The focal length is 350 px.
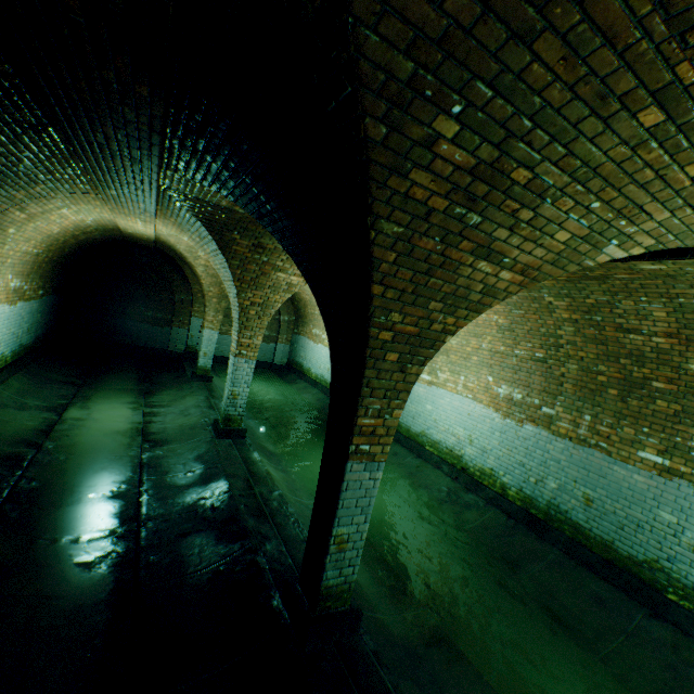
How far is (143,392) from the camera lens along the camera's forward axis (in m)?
11.1

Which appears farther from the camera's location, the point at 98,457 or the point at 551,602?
the point at 98,457

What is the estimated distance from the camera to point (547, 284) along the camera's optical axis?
17.8 feet

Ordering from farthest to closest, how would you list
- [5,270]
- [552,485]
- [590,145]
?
[5,270] > [552,485] > [590,145]

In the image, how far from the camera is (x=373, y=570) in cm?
498

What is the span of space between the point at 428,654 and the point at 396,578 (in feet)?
3.74

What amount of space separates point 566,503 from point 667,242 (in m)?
5.13

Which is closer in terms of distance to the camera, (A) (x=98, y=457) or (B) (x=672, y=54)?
(B) (x=672, y=54)

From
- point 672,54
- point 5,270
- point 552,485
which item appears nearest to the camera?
point 672,54

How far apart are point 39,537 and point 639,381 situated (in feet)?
28.5

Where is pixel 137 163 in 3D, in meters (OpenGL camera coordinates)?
(-2.23, 1.95, -3.69)

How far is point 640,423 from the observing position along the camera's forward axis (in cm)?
534

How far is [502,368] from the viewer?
7.43 meters

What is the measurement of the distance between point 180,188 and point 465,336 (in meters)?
6.38

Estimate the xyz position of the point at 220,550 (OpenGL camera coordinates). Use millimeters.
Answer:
(-1651, -2657, -4535)

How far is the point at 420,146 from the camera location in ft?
5.94

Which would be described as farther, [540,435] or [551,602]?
[540,435]

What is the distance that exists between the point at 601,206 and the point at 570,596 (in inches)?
227

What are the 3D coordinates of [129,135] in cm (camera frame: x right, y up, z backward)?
(-187, 182, -299)

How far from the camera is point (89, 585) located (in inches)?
157

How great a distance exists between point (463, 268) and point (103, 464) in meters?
7.23

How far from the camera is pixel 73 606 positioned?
369 centimetres

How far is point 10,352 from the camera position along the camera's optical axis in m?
8.83
